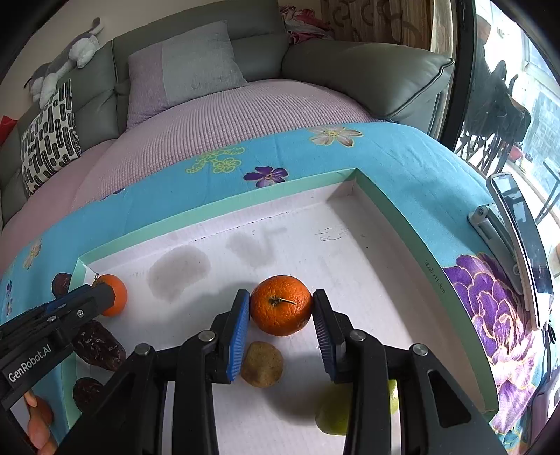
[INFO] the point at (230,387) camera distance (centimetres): 11
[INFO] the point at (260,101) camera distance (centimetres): 39
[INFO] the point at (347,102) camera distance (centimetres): 38
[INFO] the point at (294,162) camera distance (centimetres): 24
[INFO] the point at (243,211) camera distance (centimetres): 18
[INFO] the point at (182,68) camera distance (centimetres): 45
